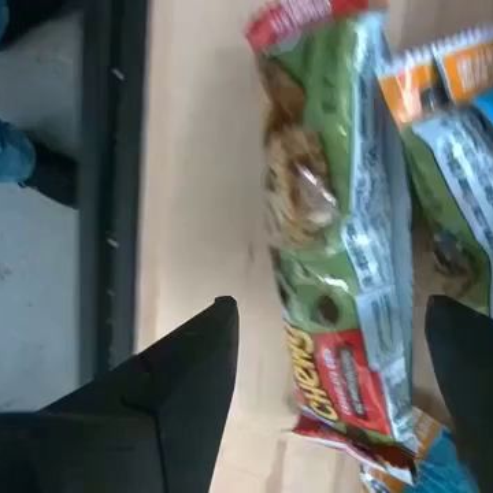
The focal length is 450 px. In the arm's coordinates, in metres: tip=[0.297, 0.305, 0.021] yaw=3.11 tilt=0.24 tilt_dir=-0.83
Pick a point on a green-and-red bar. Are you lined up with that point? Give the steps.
Green-and-red bar: at (330, 247)
Where the gripper would land: (345, 310)
Error right in the image ≈ -0.005 m
Error up in the image ≈ 0.017 m
Image right, in the arm's axes = (cos(yaw), sin(yaw)) = (cos(3.11), sin(3.11)) = (-1.000, 0.032)
Image up, in the arm's axes = (-sin(yaw), cos(yaw)) = (-0.032, -1.000)
Move = error right × image right + error up × image up = -0.005 × (-1.000, 0.032) + 0.017 × (-0.032, -1.000) = (0.004, -0.017) m
New position = tip + move = (0.297, 0.305) + (0.004, -0.017) = (0.301, 0.288) m
Distance to move = √(0.004² + (-0.017)²) = 0.017 m
Lined up (within 0.02 m)? 0.017 < 0.02, so yes
